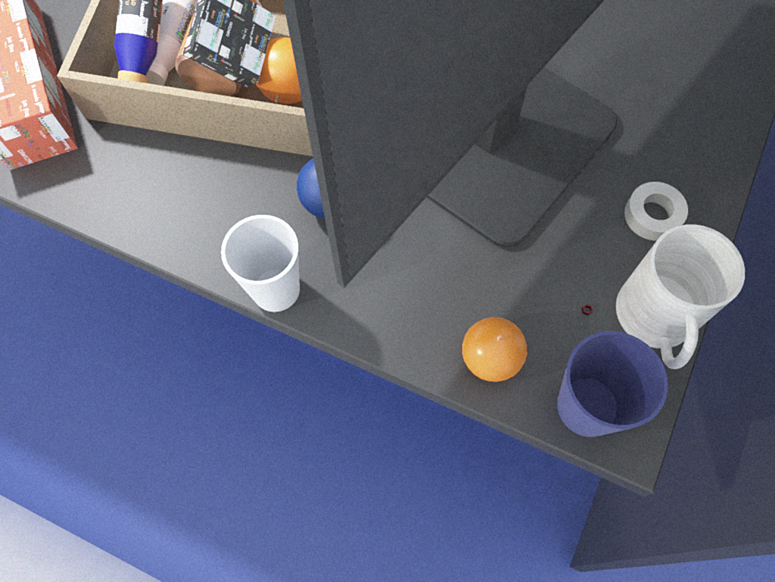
Comparing the box @ column 230, row 38 and the spot at pixel column 60, row 52, the smaller distance from the camera belongs to the box @ column 230, row 38.
Comparing the spot at pixel column 663, row 301 and the cup @ column 264, row 260, the smaller distance from the camera belongs to the spot at pixel column 663, row 301.
Comparing the spot at pixel column 232, row 263 and the spot at pixel column 244, row 558, the smaller distance from the camera belongs to the spot at pixel column 232, row 263.
Comparing the spot at pixel column 615, row 549 and the spot at pixel column 244, row 104, the smaller distance from the camera belongs to the spot at pixel column 244, row 104.
The picture puts the spot at pixel column 319, row 266 at a depth of seven hundred sixty-three millimetres.
